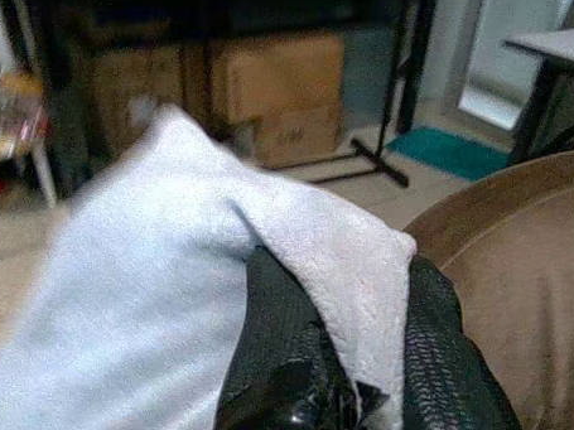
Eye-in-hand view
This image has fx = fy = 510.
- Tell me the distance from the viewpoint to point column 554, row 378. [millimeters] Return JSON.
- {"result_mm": 540}
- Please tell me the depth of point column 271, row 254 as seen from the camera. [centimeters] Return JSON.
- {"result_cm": 8.4}
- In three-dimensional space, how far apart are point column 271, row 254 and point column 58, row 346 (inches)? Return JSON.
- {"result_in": 2.2}
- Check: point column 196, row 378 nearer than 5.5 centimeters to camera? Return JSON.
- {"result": false}
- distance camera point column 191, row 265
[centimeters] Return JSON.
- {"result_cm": 9.8}
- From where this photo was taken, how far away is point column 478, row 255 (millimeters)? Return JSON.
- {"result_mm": 524}
